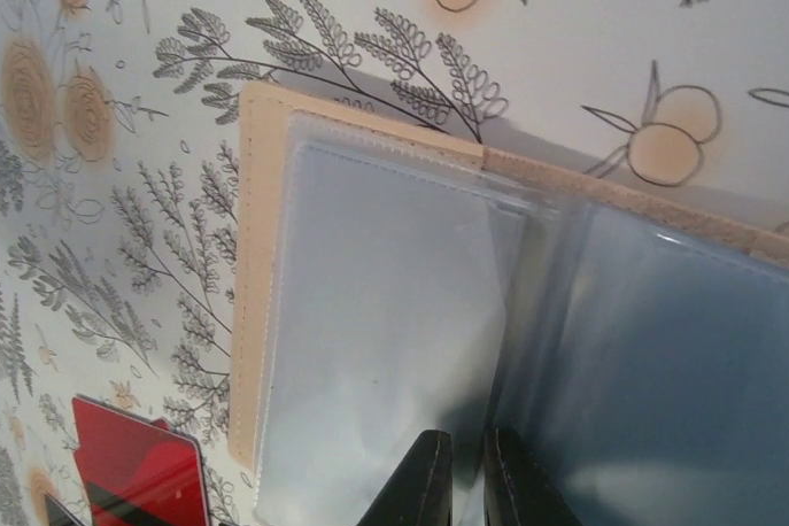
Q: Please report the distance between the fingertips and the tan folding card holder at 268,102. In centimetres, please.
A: Around 9.1 cm to the tan folding card holder at 268,102.
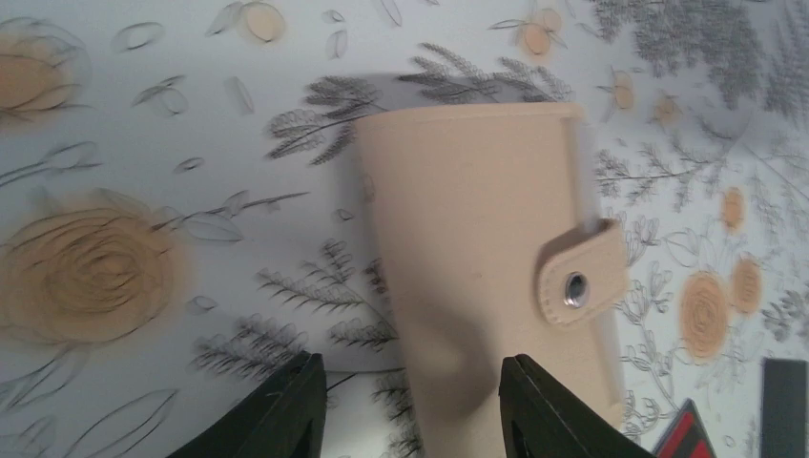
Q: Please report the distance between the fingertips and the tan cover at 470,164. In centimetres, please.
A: Around 5.2 cm to the tan cover at 470,164.
